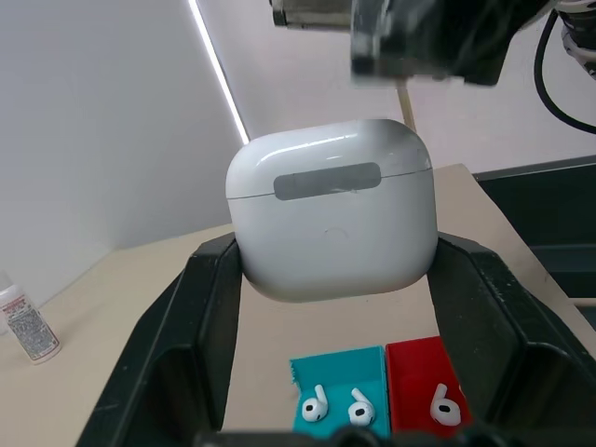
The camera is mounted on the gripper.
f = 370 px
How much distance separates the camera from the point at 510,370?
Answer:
Maybe 2.4 inches.
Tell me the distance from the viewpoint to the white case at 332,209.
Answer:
Roughly 3.3 inches.
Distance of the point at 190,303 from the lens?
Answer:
That's 2.6 inches.
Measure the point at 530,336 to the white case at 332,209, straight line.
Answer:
Roughly 1.8 inches.
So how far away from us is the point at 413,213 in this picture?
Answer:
The point at 413,213 sits about 3.3 inches away.
